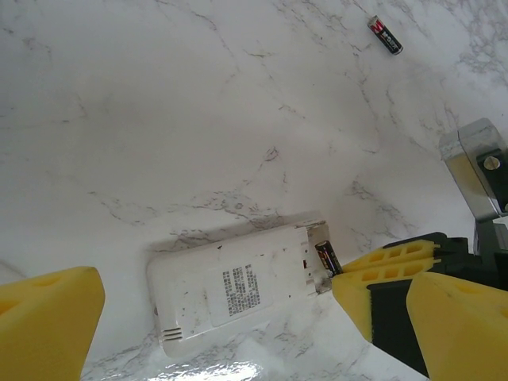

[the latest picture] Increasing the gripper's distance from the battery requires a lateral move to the left.
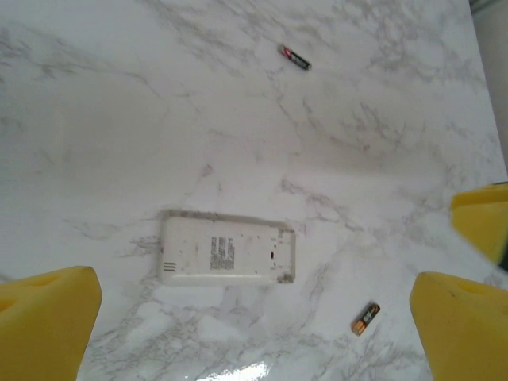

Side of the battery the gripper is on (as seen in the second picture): left
